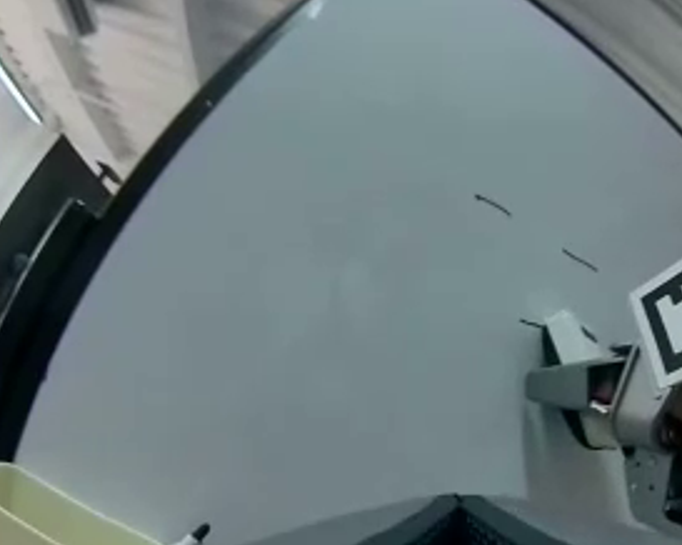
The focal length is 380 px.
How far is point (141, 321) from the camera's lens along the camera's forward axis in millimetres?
258

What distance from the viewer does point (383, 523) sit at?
85 millimetres

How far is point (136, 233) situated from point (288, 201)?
0.112m

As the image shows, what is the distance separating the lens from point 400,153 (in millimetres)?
328

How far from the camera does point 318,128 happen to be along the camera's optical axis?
1.059ft

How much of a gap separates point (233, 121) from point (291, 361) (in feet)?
0.644

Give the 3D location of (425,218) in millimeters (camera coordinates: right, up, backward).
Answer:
(70, 46, -313)

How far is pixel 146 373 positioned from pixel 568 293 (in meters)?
0.356

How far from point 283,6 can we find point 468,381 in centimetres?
268.0

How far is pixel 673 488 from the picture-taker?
0.130 m

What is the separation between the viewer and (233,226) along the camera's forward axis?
0.286 metres

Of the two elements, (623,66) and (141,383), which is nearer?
(141,383)

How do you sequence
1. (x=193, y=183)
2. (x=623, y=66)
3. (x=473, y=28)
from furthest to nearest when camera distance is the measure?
(x=623, y=66)
(x=473, y=28)
(x=193, y=183)

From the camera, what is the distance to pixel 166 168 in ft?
0.955

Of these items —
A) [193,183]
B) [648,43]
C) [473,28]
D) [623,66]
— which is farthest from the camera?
[623,66]

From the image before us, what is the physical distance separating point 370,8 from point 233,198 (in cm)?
26.9

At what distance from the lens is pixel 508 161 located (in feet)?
1.148

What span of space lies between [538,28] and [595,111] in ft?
0.476

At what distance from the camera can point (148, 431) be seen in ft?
0.778

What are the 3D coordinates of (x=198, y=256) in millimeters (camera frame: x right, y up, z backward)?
(-101, 12, -276)

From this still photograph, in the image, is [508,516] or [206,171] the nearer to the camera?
[508,516]

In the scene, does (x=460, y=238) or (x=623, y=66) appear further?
(x=623, y=66)

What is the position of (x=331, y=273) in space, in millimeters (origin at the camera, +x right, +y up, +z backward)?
(-8, -1, -286)
